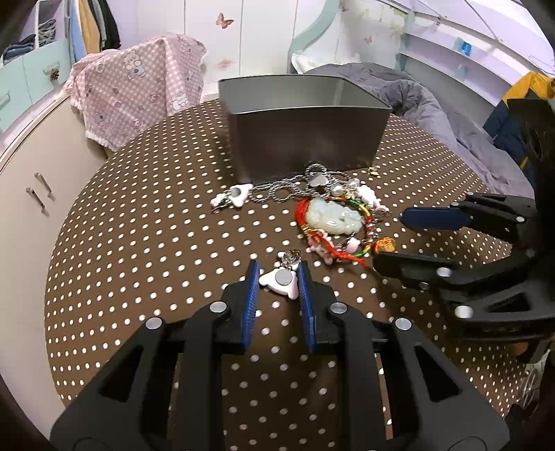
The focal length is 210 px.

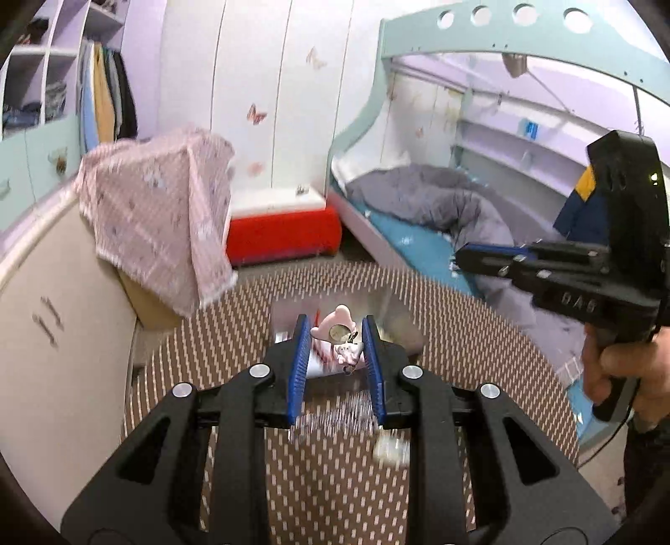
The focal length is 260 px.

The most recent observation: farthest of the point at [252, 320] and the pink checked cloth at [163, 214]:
The pink checked cloth at [163, 214]
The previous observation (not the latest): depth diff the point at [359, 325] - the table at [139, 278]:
-51 millimetres
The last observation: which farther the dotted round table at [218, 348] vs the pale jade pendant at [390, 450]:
The dotted round table
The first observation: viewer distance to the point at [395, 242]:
149 millimetres
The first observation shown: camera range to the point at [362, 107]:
148 millimetres
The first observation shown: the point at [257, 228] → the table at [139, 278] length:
92 millimetres
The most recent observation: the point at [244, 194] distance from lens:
1503 millimetres
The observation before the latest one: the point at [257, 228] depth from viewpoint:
151 millimetres
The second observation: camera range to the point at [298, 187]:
1658 millimetres
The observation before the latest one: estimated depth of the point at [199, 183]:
177 millimetres
